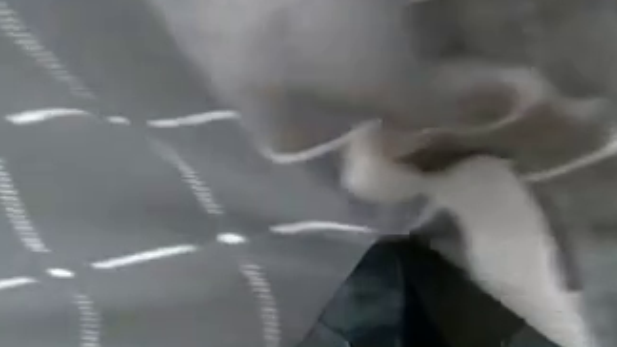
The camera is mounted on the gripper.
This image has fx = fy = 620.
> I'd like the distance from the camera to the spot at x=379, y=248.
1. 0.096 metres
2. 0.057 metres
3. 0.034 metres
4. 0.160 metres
1
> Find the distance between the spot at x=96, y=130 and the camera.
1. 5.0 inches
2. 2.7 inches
1
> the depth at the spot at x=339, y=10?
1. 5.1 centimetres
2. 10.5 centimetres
2
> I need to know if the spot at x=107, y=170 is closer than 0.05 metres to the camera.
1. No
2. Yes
1
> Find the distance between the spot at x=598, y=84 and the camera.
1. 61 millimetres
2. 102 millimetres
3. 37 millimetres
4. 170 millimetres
2
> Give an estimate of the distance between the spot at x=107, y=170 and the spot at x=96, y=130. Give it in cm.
0.8 centimetres
